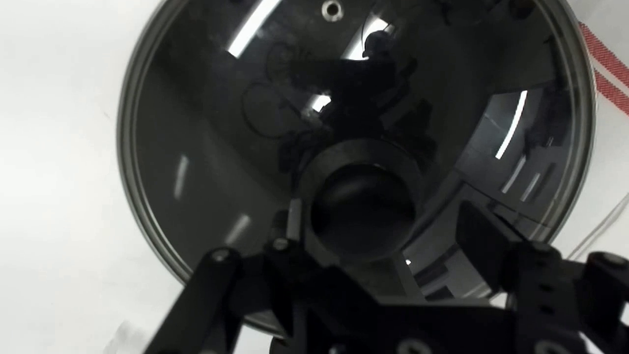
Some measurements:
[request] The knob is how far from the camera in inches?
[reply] 6 inches
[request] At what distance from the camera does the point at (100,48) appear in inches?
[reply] 11 inches
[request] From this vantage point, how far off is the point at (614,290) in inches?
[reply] 4 inches
